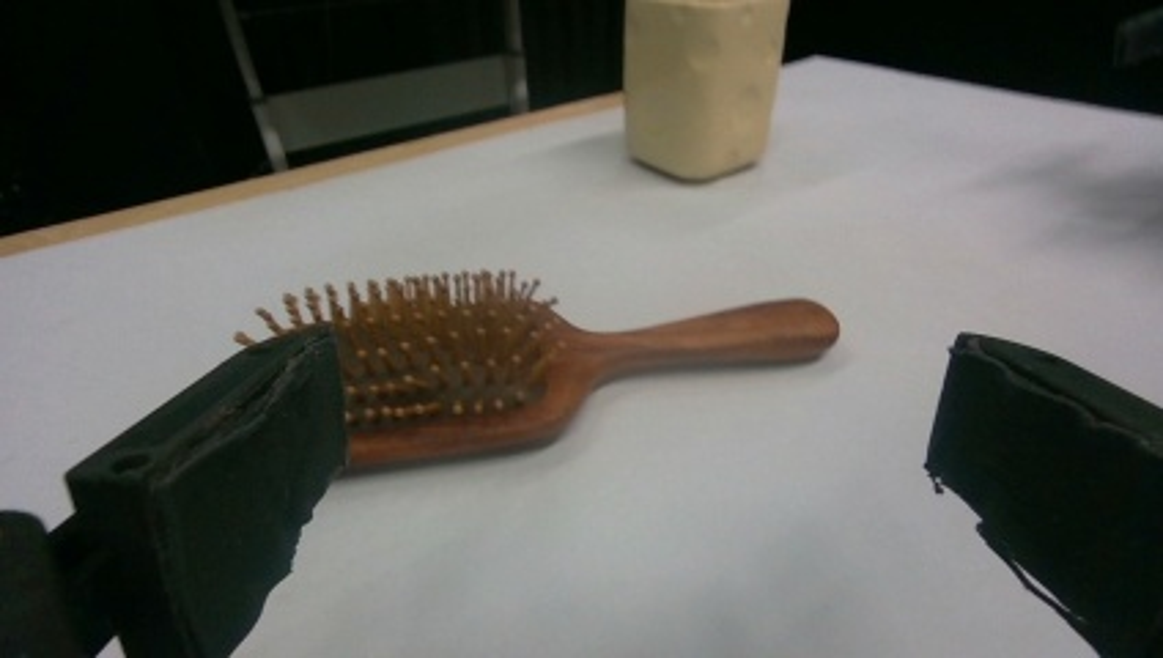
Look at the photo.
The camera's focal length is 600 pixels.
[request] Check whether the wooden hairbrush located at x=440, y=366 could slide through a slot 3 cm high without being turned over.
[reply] no
